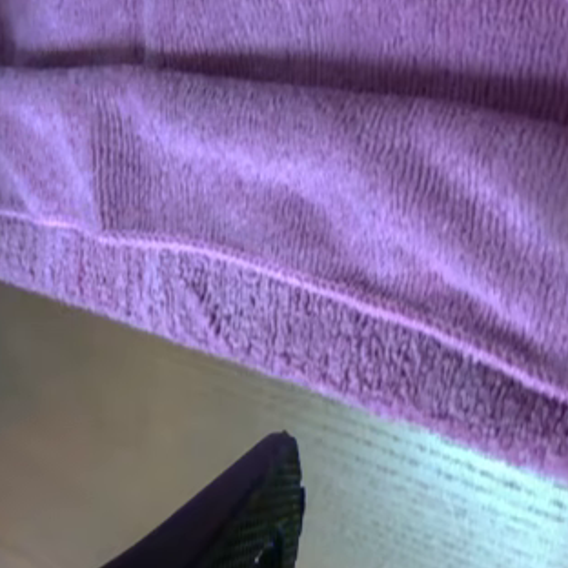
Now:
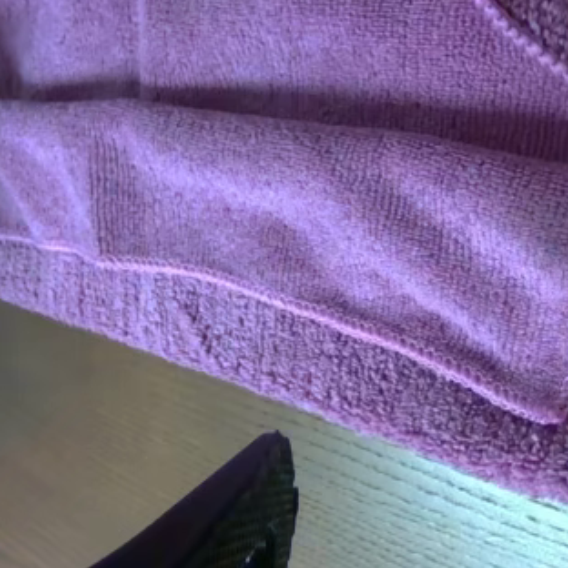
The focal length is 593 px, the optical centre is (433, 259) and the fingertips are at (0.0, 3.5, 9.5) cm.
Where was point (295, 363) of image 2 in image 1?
[311, 343]
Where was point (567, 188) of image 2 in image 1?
out of view
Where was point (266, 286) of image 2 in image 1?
[281, 263]
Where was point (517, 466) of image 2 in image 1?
[553, 450]
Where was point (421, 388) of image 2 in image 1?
[447, 370]
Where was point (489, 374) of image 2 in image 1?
[522, 355]
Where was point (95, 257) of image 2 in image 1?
[97, 233]
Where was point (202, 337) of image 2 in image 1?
[211, 317]
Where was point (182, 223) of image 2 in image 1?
[191, 197]
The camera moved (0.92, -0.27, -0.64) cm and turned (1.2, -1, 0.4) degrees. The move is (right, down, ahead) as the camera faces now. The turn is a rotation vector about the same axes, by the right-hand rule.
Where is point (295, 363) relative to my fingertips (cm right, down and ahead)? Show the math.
Same point in image 1: (311, 343)
Lens distortion: small
With the camera's turn undone = (311, 343) rotated by (-1.2, 1, -0.4) degrees = (322, 356)
Disparity in x = 322 − 295 = 27 px
Pixels from centre = 322 − 433 = -111 px
Depth = (focal length × move right − pixels from centre × move ahead) / disparity = (593 × 0.92 − (-111) × (-0.64)) / 27 = (545.56 − 71.04) / 27 = 474.52 / 27 = 17.6 cm
Right of the camera = (x − centre x) × depth / focal length = (295 − 433) × 17.6 / 593 = -4.1 cm
Down from the camera = (y − centre y) × depth / focal length = (363 − 259) × 17.6 / 593 = 3.1 cm
From the fingertips = (right, down, depth) − fingertips = (-4.1, 3.1, 17.6) − (0.0, 3.5, 9.5) = (-4.1, -0.4, 8.1) cm
Between the fingers? no
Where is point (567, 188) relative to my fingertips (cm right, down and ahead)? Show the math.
Same point in image 1: out of view, so can't triangulate
Depth by eye ≈ 12.5 cm
Right of the camera = (x − centre x) × depth / focal length = (567 − 433) × 12.5 / 593 = 2.8 cm
Down from the camera = (y − centre y) × depth / focal length = (188 − 259) × 12.5 / 593 = -1.5 cm
From the fingertips = (right, down, depth) − fingertips = (2.8, -1.5, 12.5) − (0.0, 3.5, 9.5) = (2.8, -5.0, 3.0) cm
Between the fingers? no
